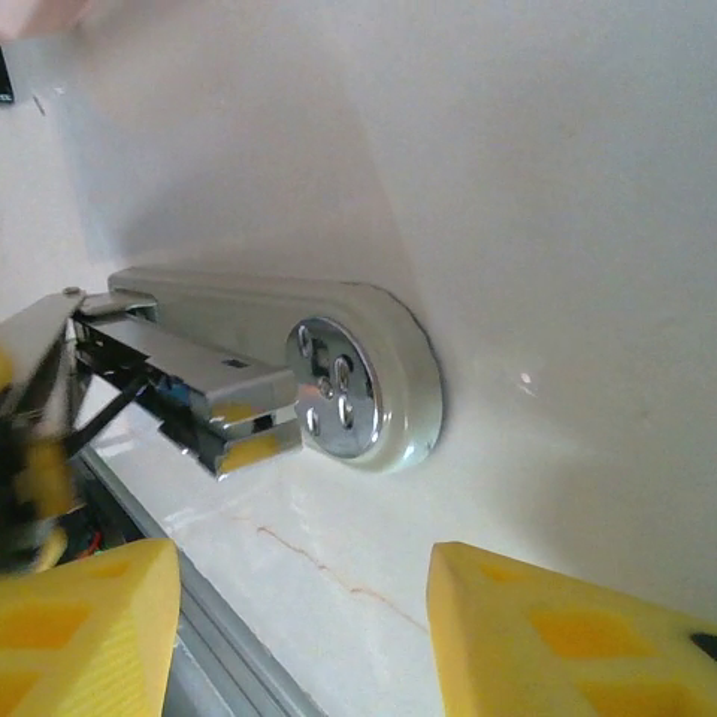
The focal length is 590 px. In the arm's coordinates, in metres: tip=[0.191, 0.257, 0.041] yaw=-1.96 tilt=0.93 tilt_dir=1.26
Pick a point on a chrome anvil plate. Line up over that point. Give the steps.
Chrome anvil plate: at (336, 386)
Where the gripper would land: (440, 487)
Gap right in the image: about -0.018 m
Gap up in the image: about 0.017 m
Image right, in the arm's axes = (cos(yaw), sin(yaw)) = (cos(-1.96), sin(-1.96)) = (-0.379, -0.925)
Image up, in the arm's axes = (-sin(yaw), cos(yaw)) = (0.925, -0.379)
Move = gap right * image right + gap up * image up = -0.018 * (-0.379, -0.925) + 0.017 * (0.925, -0.379) = (0.023, 0.010) m
New position = tip + move = (0.191, 0.257) + (0.023, 0.010) = (0.214, 0.267) m
Distance to move = sqrt(0.023^2 + 0.010^2) = 0.025 m
Lined up before moving (within 0.02 m)? 0.025 >= 0.02, so no
